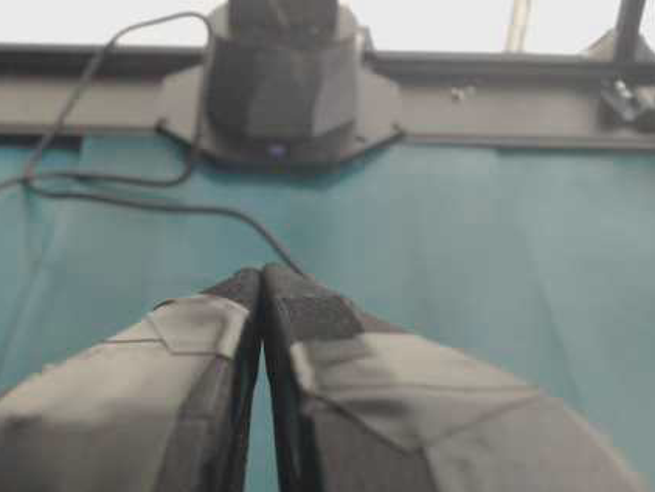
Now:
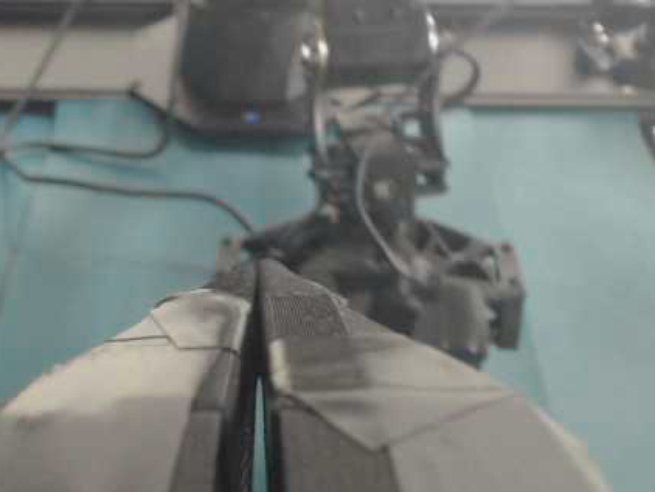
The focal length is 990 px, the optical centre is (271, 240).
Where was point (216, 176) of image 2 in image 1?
[241, 204]
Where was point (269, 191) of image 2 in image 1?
[293, 218]
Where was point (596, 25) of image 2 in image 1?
[619, 83]
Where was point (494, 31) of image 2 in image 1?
[517, 86]
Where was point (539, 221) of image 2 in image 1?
[568, 250]
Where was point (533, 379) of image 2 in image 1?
[566, 393]
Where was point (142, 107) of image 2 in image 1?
[168, 142]
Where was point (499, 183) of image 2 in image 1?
[526, 216]
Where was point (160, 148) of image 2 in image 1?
[185, 177]
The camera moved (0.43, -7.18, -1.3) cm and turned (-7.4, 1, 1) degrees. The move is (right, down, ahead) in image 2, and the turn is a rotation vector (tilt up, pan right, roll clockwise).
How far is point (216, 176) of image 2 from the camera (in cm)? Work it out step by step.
Match in image 1: (241, 204)
Lens distortion: small
With the camera's turn undone = (241, 204) rotated by (7.4, -1, -1) degrees = (221, 75)
Shift in y = 75 - 176 = -101 px
Pixels from centre = 75 - 240 = -165 px
Depth = (focal length * move down - pixels from centre * move ahead) / shift = (990 * (-7.18) - (-165) * (-1.3)) / (-101) = (-7108.2 - 214.5) / (-101) = -7322.7 / (-101) = 72.5 cm
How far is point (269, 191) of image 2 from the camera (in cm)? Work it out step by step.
Match in image 1: (293, 218)
Lens distortion: small
With the camera's turn undone = (293, 218) rotated by (7.4, -1, -1) degrees = (274, 89)
Shift in y = 89 - 191 = -102 px
Pixels from centre = 89 - 240 = -151 px
Depth = (focal length * move down - pixels from centre * move ahead) / shift = (990 * (-7.18) - (-151) * (-1.3)) / (-102) = (-7108.2 - 196.3) / (-102) = -7304.5 / (-102) = 71.6 cm
